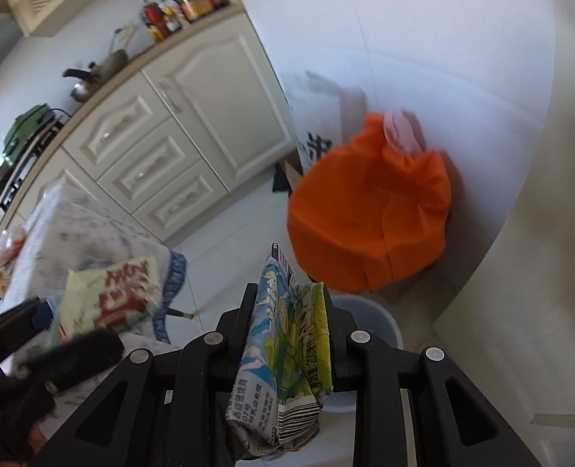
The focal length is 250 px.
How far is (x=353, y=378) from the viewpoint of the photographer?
2.61 inches

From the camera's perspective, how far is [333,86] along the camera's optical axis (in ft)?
1.873

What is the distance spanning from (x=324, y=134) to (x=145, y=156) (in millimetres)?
676

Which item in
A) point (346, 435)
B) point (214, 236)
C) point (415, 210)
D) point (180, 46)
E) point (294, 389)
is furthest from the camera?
point (214, 236)

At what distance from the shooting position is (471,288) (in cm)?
33.7

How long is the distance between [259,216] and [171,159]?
0.453 m

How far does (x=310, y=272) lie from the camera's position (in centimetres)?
55.4

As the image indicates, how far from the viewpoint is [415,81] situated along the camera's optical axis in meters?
0.337

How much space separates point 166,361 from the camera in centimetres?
7.0

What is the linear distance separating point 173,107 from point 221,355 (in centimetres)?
91.9

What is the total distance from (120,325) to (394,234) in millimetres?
467

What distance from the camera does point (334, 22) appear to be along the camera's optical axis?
0.380 m

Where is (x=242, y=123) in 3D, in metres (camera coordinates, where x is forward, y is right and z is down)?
(0.928, -0.180, -0.445)

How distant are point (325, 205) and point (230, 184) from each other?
70.5 cm

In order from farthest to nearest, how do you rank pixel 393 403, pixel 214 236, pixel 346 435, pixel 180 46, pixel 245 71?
pixel 214 236
pixel 245 71
pixel 180 46
pixel 346 435
pixel 393 403

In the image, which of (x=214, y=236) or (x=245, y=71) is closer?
(x=245, y=71)

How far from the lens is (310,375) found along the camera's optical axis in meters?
0.071

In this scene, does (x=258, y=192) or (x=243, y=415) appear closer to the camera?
(x=243, y=415)

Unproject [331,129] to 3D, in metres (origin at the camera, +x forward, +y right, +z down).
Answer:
(0.558, 0.108, -0.250)

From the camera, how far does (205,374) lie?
0.063 metres

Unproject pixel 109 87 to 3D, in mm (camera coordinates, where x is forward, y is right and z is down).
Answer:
(569, -599, -488)

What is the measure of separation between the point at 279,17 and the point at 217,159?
0.625 meters

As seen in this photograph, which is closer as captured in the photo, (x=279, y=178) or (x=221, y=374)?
(x=221, y=374)
